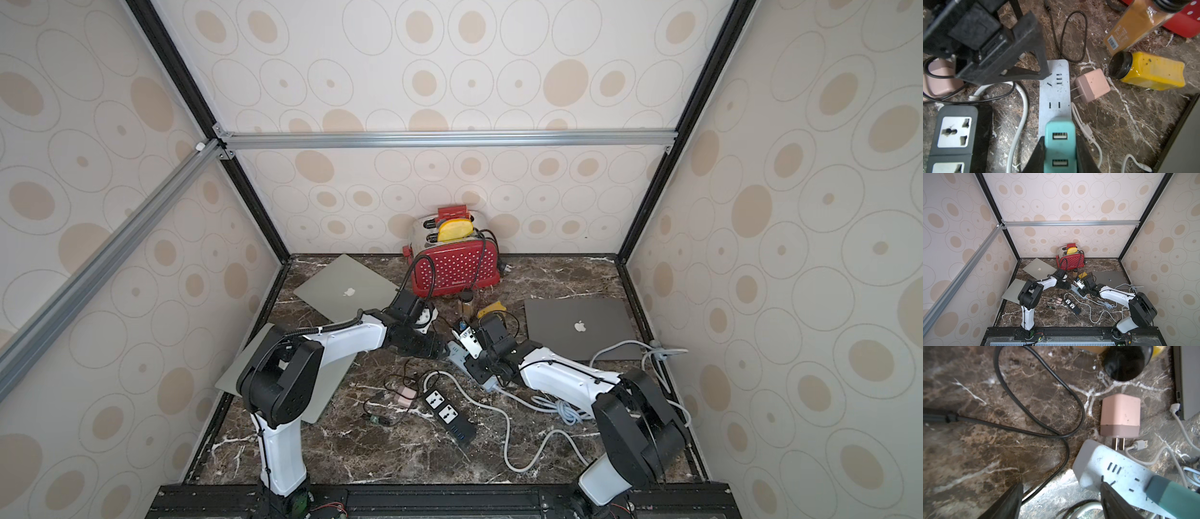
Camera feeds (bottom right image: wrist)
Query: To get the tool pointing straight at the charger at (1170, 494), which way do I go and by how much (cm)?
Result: 10.3 cm right / 0.1 cm down
